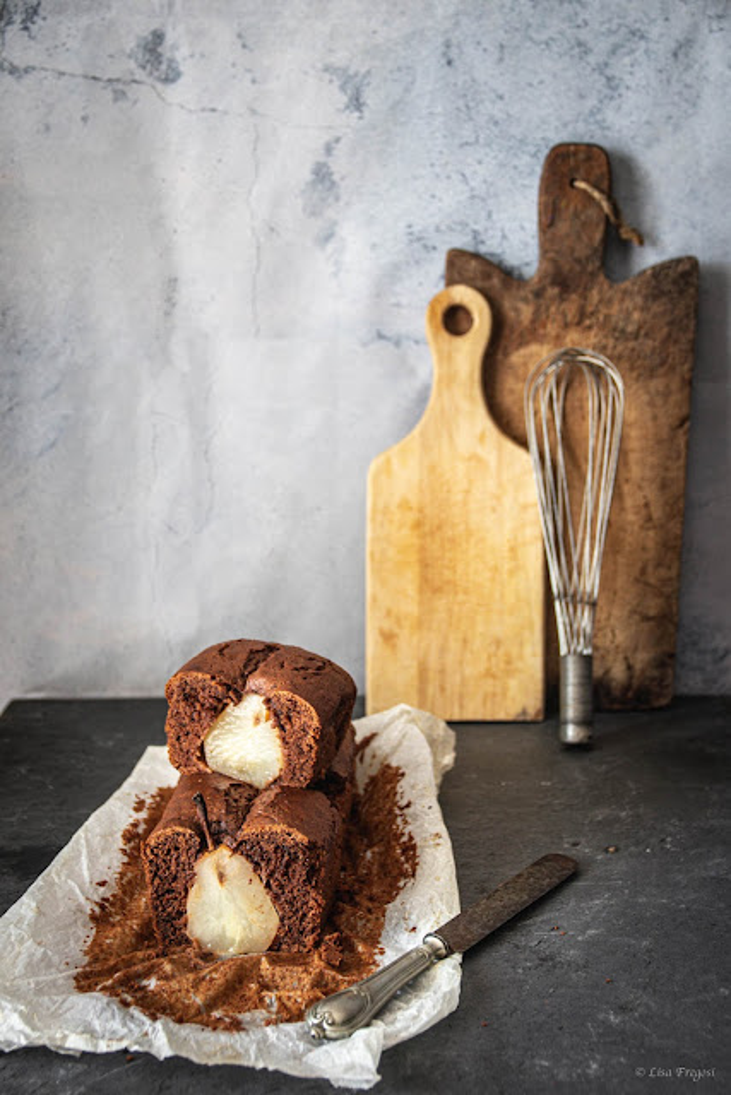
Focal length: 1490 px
Seen from the camera, the knife lies at a depth of 0.76 metres.
The camera sees the chocolate loaf cake at x=249, y=861 at a depth of 0.78 metres.
The metal whisk has a depth from the camera of 1.20 metres.
As the crow flies, the chocolate loaf cake at x=249, y=861 to the knife at x=435, y=948 is 0.11 metres.
From the lens, pixel x=219, y=490 is about 1.22 metres away.
Along the camera's viewing axis, pixel x=269, y=562 is 1.23 metres out.
From the lens, pixel x=709, y=620 is about 1.23 metres away.
